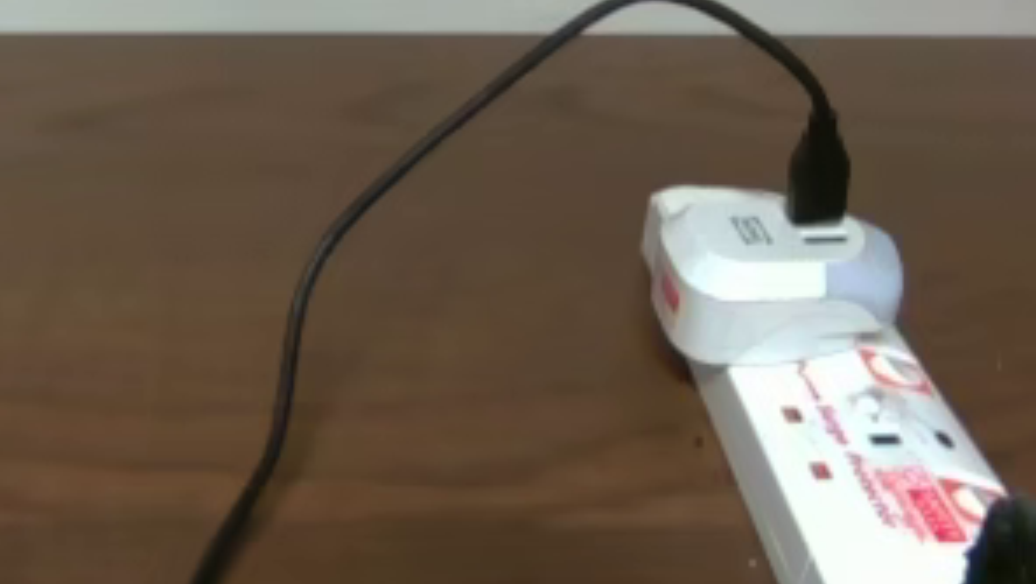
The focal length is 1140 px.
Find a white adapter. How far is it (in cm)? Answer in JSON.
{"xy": [866, 477], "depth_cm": 29.8}
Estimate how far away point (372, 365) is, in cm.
37.9
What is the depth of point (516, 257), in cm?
43.1
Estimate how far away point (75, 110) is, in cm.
53.9
